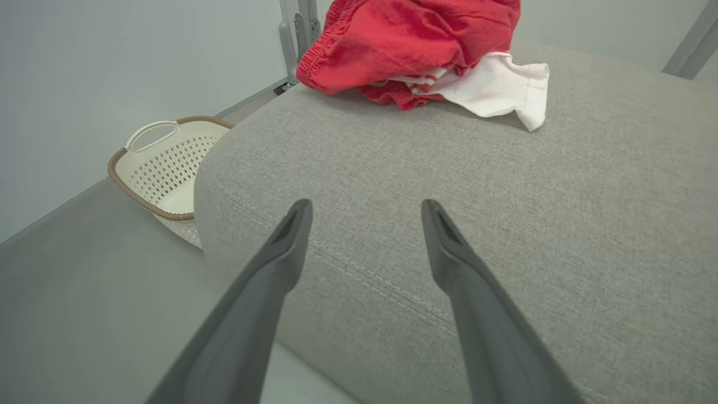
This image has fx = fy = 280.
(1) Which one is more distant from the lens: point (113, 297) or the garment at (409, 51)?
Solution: point (113, 297)
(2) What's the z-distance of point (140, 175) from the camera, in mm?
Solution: approximately 611 millimeters
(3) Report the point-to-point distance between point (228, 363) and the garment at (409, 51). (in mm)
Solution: approximately 226 millimeters
